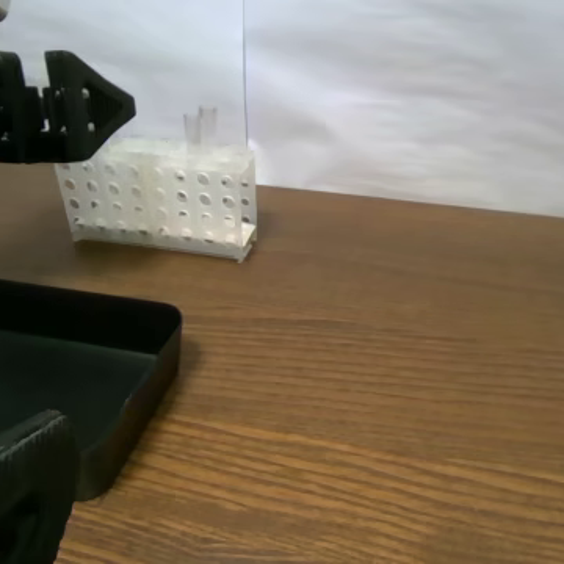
- the tray near (0, 350) depth value: 0.368 m.
- hand lateral shift for the tray near (0, 350): 0.238 m to the left.
